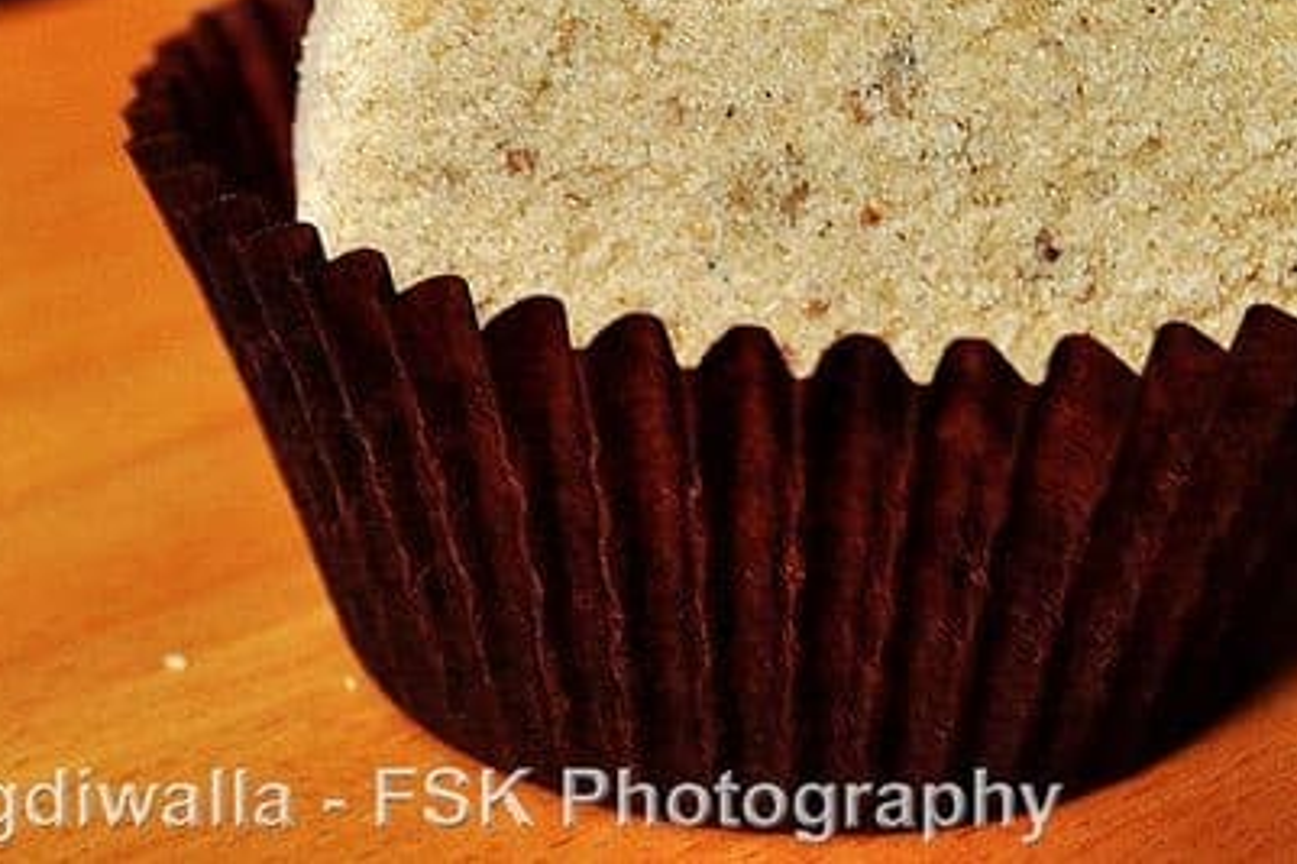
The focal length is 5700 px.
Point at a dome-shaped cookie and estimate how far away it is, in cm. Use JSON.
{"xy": [849, 17], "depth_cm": 19.9}
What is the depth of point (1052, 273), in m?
0.201
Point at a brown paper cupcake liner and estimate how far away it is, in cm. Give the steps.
Location: (781, 483)
Edge pixels: (266, 425), (1295, 542)
Apparent span = √((1295 - 266)² + (542 - 425)²) = 1036 px
Physical span ≈ 3.7 cm
Depth = focal length × physical span / apparent span = 5700 × 3.7 / 1036 = 20.4 cm
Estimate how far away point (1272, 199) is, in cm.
20.1
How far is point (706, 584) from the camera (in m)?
0.202
